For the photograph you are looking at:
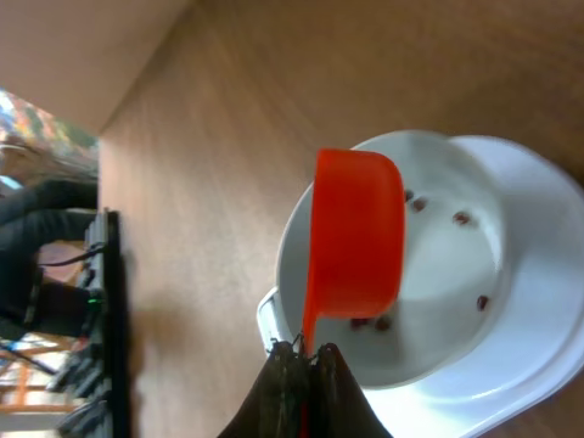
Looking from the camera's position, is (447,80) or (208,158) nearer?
(447,80)

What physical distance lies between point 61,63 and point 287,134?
2.229ft

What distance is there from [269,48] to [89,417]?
482 millimetres

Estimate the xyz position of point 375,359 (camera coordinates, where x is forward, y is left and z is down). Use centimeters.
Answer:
(19.4, -4.2, 7.0)

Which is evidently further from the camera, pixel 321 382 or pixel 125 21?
pixel 125 21

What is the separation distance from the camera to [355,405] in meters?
0.063

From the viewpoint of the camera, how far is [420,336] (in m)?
0.192

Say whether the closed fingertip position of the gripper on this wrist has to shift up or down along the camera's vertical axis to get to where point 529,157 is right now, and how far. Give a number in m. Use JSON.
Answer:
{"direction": "up", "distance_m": 0.065}

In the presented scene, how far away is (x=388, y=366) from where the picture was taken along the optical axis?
18.8cm

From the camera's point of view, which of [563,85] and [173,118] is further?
[173,118]

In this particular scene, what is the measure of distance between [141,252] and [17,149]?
92.24 inches

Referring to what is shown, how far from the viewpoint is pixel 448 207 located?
207 mm

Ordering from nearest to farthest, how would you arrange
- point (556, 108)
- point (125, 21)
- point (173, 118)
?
point (556, 108) → point (173, 118) → point (125, 21)

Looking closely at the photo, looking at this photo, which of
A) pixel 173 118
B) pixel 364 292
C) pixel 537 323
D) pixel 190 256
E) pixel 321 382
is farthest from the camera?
pixel 173 118

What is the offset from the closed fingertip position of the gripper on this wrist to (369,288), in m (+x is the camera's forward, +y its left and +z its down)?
(0.007, -0.015, -0.017)

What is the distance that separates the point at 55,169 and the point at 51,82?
1891mm

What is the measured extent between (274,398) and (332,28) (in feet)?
1.408

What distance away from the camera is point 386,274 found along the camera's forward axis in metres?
0.101

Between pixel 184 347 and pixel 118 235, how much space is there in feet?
0.982

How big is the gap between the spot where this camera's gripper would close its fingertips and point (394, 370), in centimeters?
10.7

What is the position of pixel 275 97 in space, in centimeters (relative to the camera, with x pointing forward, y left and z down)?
(45.3, 1.8, -13.8)

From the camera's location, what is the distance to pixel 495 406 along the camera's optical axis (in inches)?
6.86

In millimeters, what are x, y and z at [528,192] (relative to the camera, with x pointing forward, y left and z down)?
(182, -113, -12)

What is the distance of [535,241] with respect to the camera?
0.172 m

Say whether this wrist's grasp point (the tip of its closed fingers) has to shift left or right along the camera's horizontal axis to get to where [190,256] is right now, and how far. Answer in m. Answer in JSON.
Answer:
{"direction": "left", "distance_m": 0.120}

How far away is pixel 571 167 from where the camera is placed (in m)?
0.209

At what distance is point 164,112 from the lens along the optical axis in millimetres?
690
